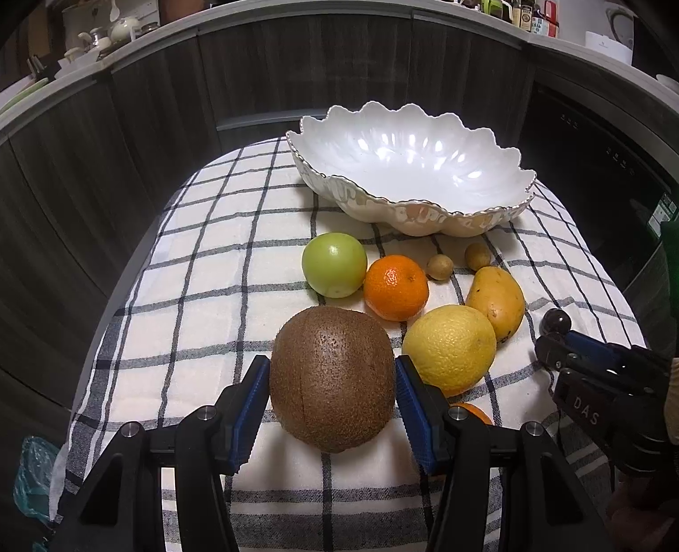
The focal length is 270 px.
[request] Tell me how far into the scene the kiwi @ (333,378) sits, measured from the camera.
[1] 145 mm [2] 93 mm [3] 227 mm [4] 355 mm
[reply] 2
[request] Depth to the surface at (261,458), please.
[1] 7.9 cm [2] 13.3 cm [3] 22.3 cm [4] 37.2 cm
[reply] 2
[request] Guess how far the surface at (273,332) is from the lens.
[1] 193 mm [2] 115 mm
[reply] 1
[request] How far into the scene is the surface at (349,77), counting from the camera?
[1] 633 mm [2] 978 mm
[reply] 1
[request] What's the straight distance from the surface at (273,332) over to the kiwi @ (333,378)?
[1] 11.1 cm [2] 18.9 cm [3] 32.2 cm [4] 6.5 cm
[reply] 1
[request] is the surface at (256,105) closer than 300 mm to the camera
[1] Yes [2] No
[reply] 2
